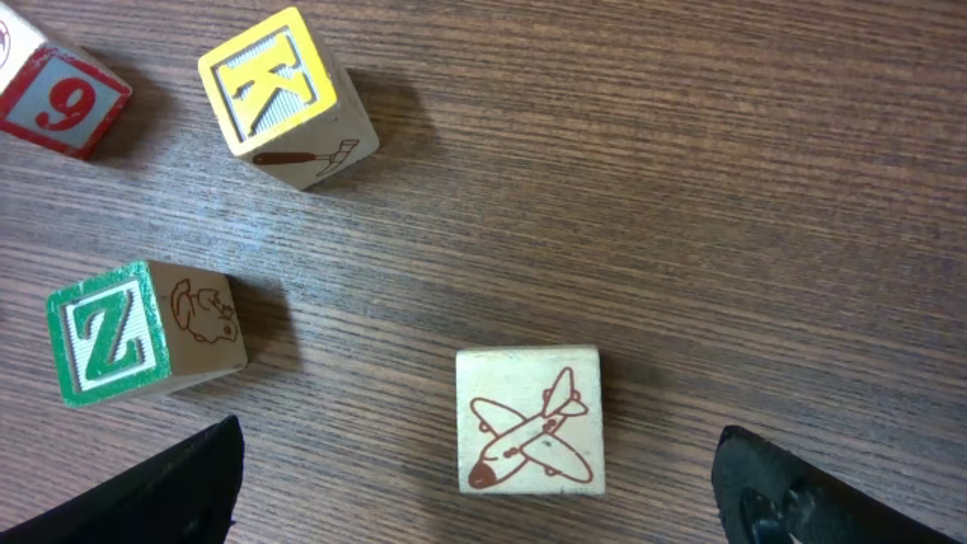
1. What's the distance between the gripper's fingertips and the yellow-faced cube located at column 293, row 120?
about 8.5 centimetres
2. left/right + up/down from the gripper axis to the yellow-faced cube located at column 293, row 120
left 4.4 centimetres, then up 5.5 centimetres
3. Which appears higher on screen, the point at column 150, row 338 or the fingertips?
the point at column 150, row 338
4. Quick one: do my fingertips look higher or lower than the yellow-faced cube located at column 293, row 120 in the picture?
lower
